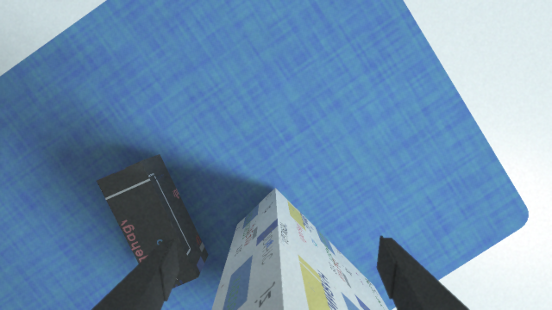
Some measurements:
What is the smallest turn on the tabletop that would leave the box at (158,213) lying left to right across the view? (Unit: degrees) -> 66
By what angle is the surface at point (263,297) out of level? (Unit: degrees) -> 90
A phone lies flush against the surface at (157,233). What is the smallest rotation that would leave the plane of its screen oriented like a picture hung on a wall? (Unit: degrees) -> 90
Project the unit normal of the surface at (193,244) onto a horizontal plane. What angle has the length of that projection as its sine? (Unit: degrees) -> 90
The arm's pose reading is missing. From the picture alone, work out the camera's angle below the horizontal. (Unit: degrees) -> 83
